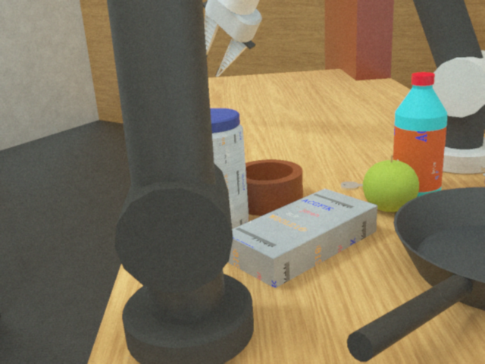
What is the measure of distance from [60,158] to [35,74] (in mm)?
836

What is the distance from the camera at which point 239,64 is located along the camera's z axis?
351.0 cm

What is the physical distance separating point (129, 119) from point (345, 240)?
0.333 m

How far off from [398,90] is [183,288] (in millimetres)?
1146

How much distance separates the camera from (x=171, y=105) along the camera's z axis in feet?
1.284

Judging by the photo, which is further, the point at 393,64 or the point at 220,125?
the point at 393,64

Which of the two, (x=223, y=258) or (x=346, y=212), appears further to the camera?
(x=346, y=212)

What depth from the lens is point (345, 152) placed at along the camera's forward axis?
0.974 m

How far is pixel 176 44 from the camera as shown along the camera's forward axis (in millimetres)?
378

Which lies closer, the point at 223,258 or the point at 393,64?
the point at 223,258

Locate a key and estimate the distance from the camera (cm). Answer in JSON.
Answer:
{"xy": [350, 186], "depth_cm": 81.1}

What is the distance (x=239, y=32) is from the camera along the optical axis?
98.4cm

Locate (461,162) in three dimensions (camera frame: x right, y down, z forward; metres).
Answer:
(0.342, -0.030, 0.826)

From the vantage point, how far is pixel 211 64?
3.642 metres

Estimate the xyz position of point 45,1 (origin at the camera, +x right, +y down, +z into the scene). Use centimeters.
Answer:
(-147.9, -134.8, 395.9)

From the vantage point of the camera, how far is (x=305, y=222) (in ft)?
2.056

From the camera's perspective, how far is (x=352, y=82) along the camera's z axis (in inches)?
61.50

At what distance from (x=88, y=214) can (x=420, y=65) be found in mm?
1911
